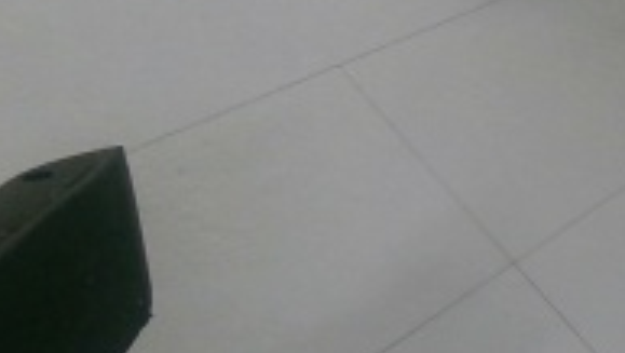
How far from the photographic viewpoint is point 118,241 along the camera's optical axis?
0.282ft

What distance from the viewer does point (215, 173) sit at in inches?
8.57

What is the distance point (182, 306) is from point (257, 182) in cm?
4.4

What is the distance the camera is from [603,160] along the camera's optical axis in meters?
0.230

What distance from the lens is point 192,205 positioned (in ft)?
0.689

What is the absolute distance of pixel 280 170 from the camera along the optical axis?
8.64 inches

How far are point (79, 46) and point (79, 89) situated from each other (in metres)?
0.018

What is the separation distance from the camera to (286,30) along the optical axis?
10.04 inches

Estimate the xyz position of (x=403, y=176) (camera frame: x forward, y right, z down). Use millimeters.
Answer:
(221, 29, 0)

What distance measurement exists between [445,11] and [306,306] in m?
0.134

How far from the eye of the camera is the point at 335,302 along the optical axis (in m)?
0.193

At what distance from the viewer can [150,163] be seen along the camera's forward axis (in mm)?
218

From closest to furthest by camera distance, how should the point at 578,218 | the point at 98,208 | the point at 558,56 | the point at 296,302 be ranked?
1. the point at 98,208
2. the point at 296,302
3. the point at 578,218
4. the point at 558,56

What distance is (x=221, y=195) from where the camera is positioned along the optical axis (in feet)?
0.698

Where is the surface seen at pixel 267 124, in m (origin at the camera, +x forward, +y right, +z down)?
(0.230, -0.013, -0.016)

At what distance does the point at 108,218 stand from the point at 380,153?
0.148m

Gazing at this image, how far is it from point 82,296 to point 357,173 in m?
0.147

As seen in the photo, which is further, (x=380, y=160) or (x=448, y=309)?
(x=380, y=160)

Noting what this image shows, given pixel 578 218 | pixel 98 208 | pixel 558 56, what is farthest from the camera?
pixel 558 56

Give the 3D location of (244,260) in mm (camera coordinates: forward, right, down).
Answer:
(200, -18, 24)

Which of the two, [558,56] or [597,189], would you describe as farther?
[558,56]

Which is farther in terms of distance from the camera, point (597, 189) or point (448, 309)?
point (597, 189)

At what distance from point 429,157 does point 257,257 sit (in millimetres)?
65
